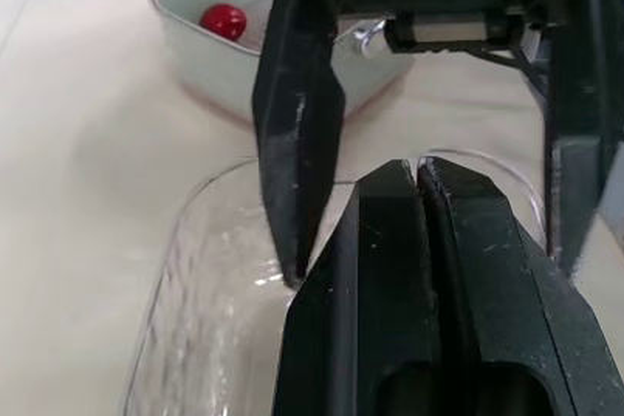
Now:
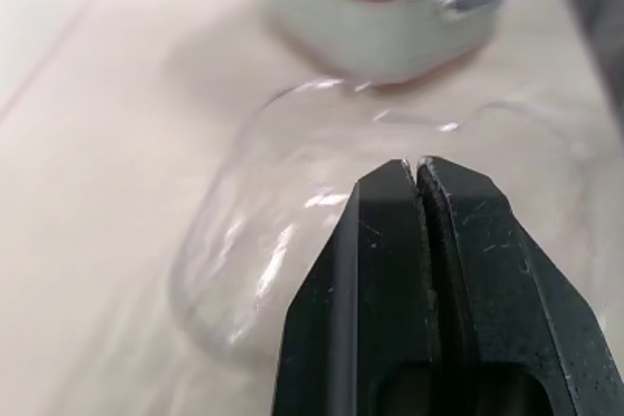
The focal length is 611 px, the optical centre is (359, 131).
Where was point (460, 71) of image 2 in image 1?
[390, 101]
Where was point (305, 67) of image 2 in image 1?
[229, 126]
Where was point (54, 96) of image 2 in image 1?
out of view
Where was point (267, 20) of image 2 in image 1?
[181, 83]
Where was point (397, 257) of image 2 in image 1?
on the gripper
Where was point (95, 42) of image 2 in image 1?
out of view
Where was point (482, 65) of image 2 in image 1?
[410, 90]
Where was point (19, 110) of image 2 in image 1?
out of view
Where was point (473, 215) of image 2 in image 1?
on the gripper
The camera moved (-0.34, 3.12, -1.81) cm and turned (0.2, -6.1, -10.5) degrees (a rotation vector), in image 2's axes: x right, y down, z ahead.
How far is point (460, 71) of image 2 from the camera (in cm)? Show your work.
Match in image 1: (390, 101)
Lens distortion: small
Corrected for the turn = (390, 101) rotated by (-0.2, 6.1, 10.5) degrees = (460, 115)
Parallax in y = 115 - 71 = 44 px
Pixels from centre = 115 - 131 = -16 px
Depth = (focal length · move down - pixels from centre · move ahead) / parallax = (611 · 3.12 - (-16) · (-1.81)) / 44 = (1906.32 - 28.96) / 44 = 1877.36 / 44 = 42.7 cm
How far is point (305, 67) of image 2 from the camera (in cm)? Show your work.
Match in image 1: (229, 126)
Lens distortion: small
Corrected for the turn = (229, 126) rotated by (-0.2, 6.1, 10.5) degrees = (298, 111)
Parallax in y = 111 - 67 = 44 px
Pixels from centre = 111 - 131 = -20 px
Depth = (focal length · move down - pixels from centre · move ahead) / parallax = (611 · 3.12 - (-20) · (-1.81)) / 44 = (1906.32 - 36.2) / 44 = 1870.12 / 44 = 42.5 cm
